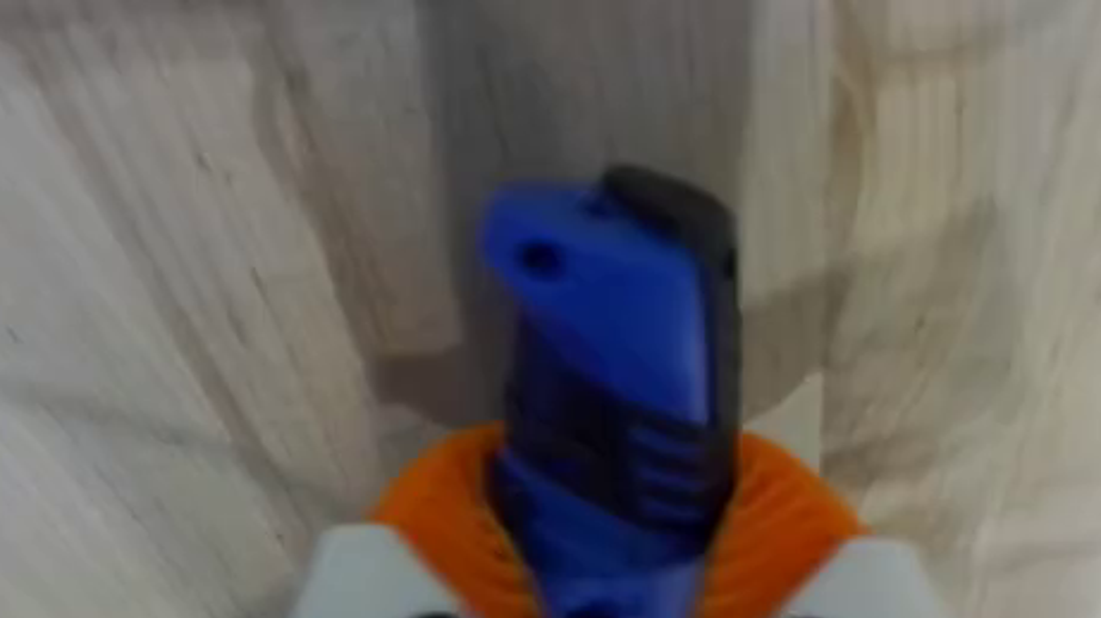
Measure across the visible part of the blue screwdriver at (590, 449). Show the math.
Physical span ≈ 4.9 cm
Edges: (494, 452), (735, 445)
Apparent span = √((735 − 494)² + (452 − 445)²) = 241 px
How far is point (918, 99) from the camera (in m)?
0.17
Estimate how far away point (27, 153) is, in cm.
15.5
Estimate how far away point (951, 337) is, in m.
0.21
